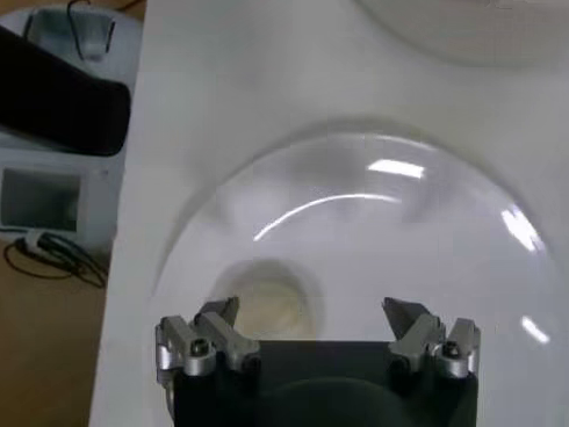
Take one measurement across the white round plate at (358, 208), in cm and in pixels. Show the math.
Actual span ≈ 30.2 cm
Edges: (195, 214), (567, 315)
Apparent span = √((567 − 195)² + (315 − 214)²) = 385 px
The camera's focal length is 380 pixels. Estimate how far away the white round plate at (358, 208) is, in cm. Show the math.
Depth = focal length × actual span ÷ apparent span = 380 × 30.2 ÷ 385 = 29.8 cm
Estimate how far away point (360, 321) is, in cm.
30.4
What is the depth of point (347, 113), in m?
0.325
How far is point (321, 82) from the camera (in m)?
0.327
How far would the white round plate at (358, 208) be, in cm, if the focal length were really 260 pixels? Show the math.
Depth = focal length × actual span ÷ apparent span = 260 × 30.2 ÷ 385 = 20.4 cm
